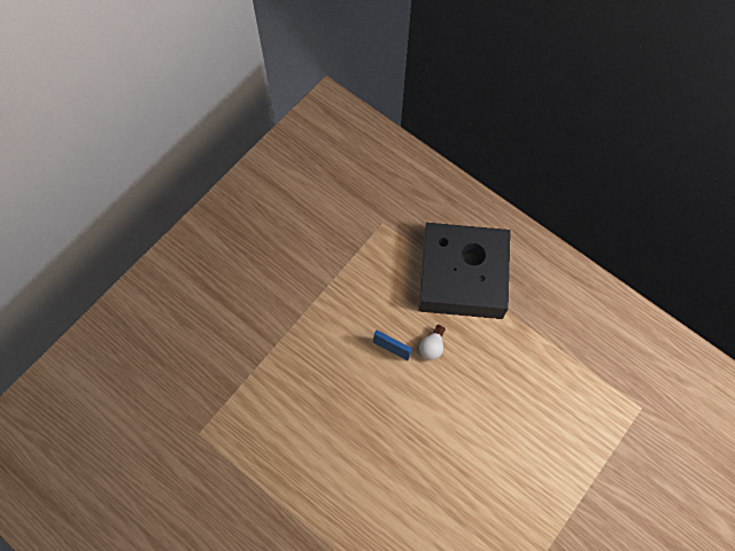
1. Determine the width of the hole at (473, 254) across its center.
3.3 cm
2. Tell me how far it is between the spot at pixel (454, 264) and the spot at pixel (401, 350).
13.6 cm
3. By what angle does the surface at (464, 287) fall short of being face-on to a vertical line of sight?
0 degrees
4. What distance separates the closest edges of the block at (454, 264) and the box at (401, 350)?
6.1 cm
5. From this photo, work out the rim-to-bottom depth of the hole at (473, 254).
3.4 cm
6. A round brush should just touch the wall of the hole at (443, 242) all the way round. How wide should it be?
1.3 cm
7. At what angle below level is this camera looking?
68 degrees
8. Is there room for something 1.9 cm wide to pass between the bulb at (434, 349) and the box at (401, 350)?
no
